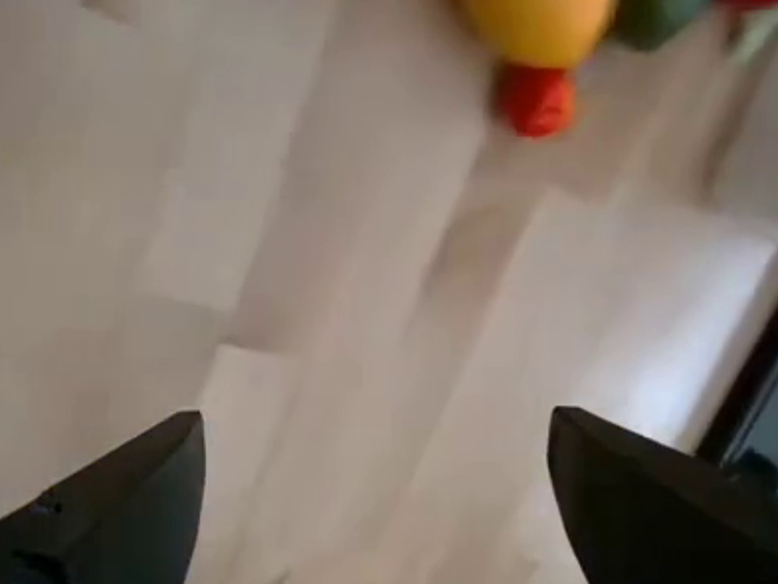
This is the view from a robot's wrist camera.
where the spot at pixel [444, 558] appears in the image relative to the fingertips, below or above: below
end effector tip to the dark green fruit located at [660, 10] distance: 27.0 cm
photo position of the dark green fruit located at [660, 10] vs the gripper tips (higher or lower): higher
